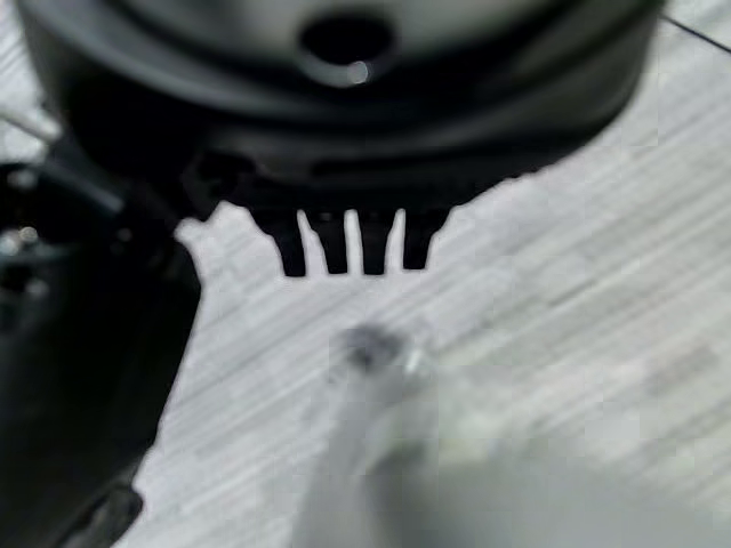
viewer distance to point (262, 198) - 7.4 cm
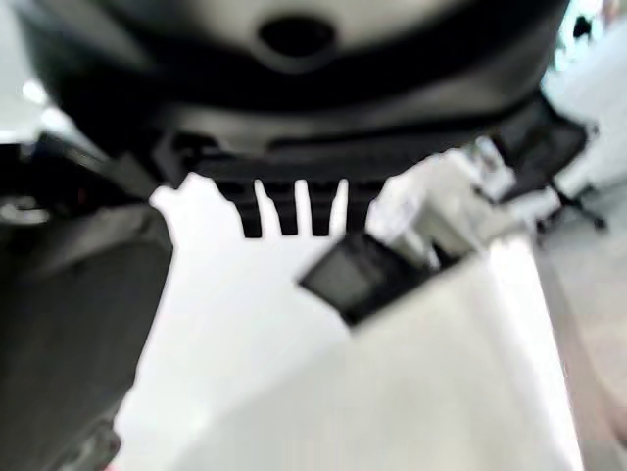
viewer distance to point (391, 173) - 7.3 cm
